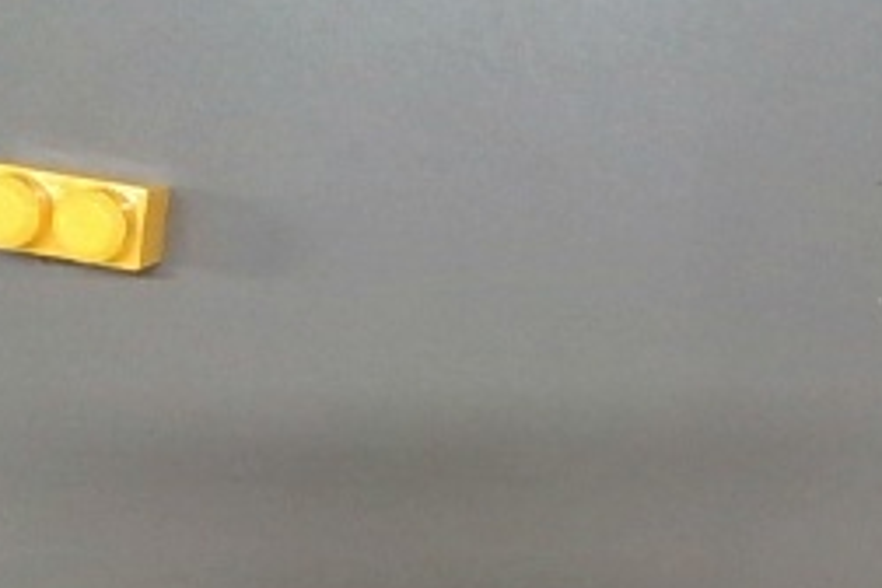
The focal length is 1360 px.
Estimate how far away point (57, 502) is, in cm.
56.4
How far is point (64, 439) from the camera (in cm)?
55.8
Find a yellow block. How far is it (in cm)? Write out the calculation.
Location: (47, 215)
Opposite edges: (59, 258), (72, 175)
Apparent span = sqrt((72 - 59)**2 + (258 - 175)**2) = 84 px
Real span ~ 3.1 cm
Distance from the camera = focal length * real span / apparent span = 1360 * 3.1 / 84 = 50.2 cm
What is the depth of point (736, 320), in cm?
54.8
